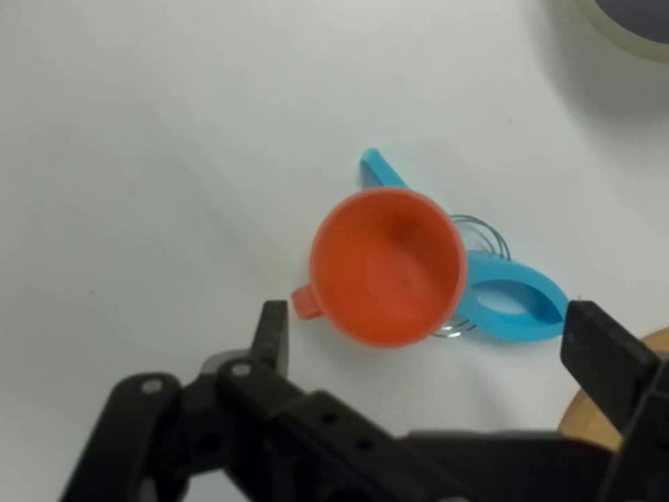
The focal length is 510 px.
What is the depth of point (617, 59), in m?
0.242
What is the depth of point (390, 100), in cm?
24.0
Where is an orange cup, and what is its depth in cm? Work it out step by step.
Pixel: (389, 263)
Opposite edges: (358, 340), (418, 193)
Size in pixels = √((418 - 358)² + (340 - 193)²) = 159 px
Physical size ≈ 6.5 cm
Distance = focal length × physical size / size in pixels = 510 × 6.5 / 159 = 20.8 cm
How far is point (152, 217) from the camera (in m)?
0.245
